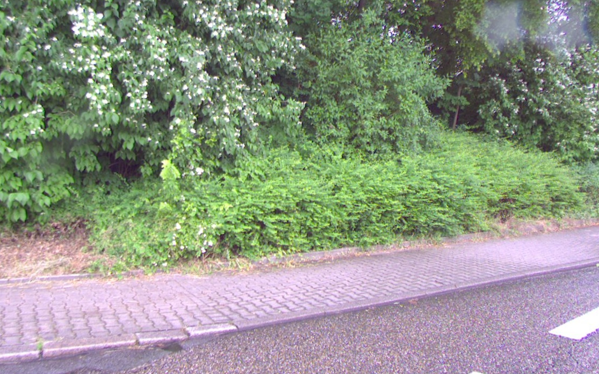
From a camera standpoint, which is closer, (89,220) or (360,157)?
(89,220)

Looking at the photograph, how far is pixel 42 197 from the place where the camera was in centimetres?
612

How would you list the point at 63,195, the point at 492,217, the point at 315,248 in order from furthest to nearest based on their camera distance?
the point at 492,217, the point at 315,248, the point at 63,195

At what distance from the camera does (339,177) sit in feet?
27.2

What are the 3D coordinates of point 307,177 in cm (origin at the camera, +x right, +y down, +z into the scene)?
(9, -14, 801)

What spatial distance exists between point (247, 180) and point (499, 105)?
8.51m

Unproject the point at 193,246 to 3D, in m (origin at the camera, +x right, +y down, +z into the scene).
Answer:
(-1.30, 0.69, 6.41)

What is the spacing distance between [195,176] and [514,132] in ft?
31.9

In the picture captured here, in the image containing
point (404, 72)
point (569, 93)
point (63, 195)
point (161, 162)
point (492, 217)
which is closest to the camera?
point (63, 195)

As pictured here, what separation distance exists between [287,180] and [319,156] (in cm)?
163

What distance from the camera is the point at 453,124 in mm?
14209

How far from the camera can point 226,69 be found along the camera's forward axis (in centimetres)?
890

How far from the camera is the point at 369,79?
975cm

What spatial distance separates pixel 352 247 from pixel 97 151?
157 inches

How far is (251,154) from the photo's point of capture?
25.8ft

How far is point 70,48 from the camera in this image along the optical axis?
599 cm

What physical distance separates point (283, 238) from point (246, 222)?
669mm

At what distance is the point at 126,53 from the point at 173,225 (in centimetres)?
219

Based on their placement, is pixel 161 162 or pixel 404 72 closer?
pixel 161 162

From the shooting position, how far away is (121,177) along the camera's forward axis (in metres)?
8.17

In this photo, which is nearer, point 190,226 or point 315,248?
point 190,226

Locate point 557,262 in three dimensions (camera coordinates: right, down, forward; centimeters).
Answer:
(363, 103, 821)

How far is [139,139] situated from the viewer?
6.72 metres
